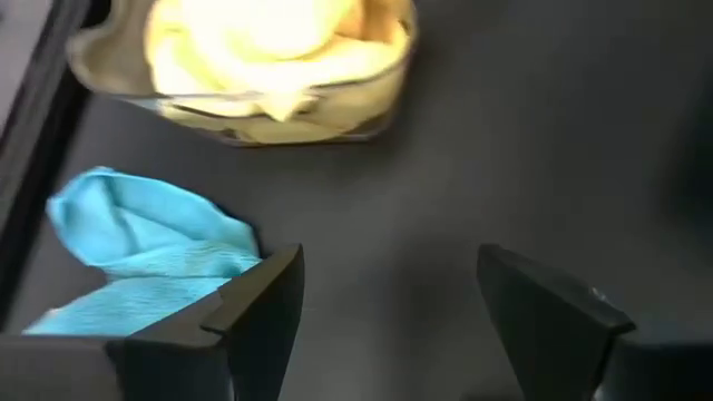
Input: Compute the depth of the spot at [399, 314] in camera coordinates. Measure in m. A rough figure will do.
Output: About 0.24 m.
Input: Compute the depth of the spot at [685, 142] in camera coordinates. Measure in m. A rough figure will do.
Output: About 0.24 m.
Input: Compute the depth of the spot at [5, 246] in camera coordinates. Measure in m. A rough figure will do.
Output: About 0.27 m.
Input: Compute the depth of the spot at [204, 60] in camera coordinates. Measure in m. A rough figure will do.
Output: About 0.19 m.
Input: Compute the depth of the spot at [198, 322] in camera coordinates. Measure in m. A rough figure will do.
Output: About 0.06 m.
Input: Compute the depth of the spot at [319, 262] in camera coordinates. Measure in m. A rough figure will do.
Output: About 0.25 m.
